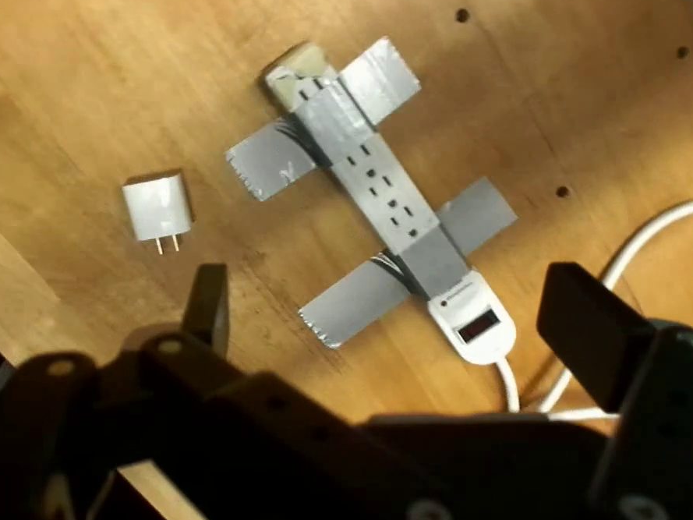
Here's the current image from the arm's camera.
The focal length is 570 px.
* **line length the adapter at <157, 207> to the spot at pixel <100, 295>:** 97 millimetres
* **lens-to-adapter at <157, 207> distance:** 410 millimetres
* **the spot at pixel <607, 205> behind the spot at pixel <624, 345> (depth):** 358 millimetres
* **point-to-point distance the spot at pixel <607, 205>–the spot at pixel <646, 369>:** 421 millimetres
